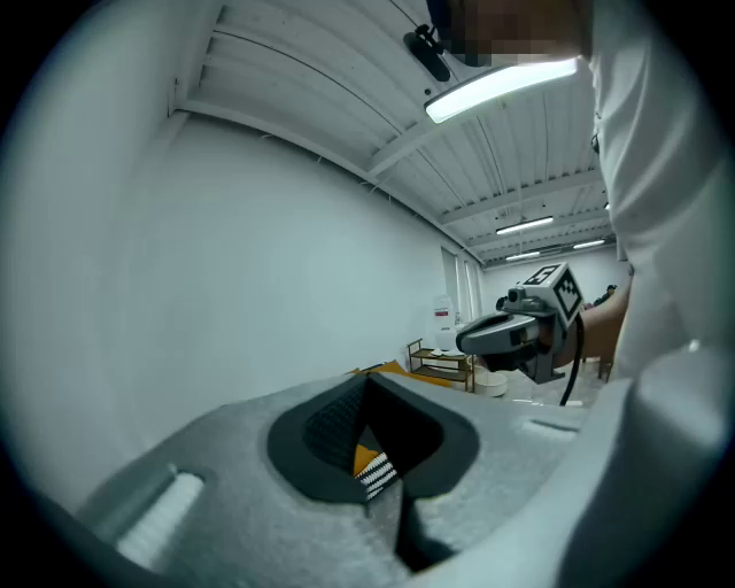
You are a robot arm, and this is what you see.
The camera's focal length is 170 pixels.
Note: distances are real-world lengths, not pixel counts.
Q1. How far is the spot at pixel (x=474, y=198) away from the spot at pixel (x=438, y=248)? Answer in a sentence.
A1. That's roughly 1.20m.

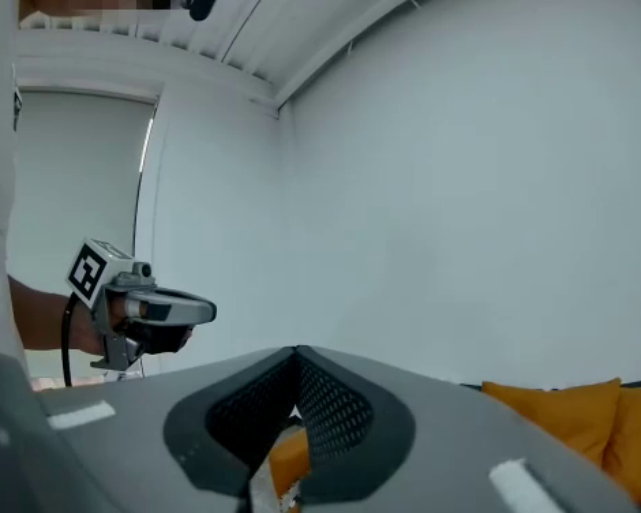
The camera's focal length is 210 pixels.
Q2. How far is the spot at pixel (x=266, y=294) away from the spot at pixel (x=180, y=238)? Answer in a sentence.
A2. That's roughly 0.67m.

